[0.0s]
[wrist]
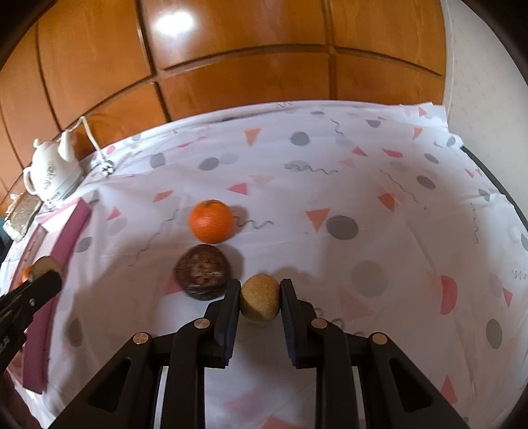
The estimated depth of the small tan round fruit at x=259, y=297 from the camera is 10.3 cm.
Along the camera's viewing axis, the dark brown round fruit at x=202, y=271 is 13.3 cm out.
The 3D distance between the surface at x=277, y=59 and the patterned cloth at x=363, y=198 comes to 34.8 cm.
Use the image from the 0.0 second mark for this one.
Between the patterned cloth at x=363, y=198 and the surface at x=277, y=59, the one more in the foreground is the patterned cloth at x=363, y=198.
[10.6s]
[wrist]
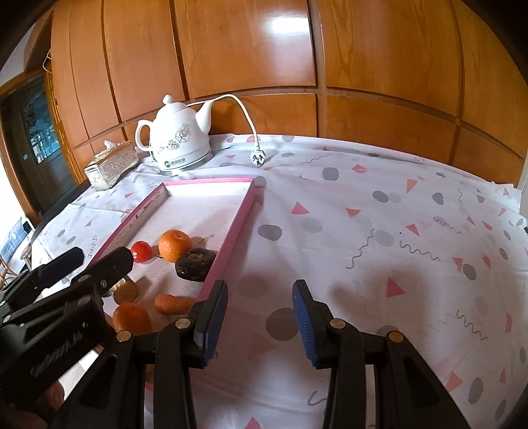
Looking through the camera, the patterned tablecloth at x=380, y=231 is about 24.3 cm away.
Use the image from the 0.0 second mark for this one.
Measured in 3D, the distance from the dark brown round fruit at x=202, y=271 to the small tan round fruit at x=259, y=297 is 5.0 cm.
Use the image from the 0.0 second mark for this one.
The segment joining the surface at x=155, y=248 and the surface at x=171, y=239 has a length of 1.9 cm.
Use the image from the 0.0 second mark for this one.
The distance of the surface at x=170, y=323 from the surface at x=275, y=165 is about 21.1 cm.
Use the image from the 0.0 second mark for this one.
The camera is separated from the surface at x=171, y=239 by 18.6 cm.
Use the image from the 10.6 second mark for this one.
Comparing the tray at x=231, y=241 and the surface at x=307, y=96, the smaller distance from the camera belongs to the tray at x=231, y=241.
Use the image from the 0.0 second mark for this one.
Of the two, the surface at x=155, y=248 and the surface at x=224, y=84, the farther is the surface at x=224, y=84.
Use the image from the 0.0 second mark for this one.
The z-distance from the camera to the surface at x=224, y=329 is 7.7 cm.
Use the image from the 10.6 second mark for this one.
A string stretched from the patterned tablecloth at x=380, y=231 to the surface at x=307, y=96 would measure 36.3 cm.
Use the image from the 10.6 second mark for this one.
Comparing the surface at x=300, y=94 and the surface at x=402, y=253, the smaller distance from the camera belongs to the surface at x=402, y=253.
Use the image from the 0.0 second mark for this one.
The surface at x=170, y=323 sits 12.8 cm from the camera.
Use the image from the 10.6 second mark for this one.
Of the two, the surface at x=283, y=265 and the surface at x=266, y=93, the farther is the surface at x=266, y=93.
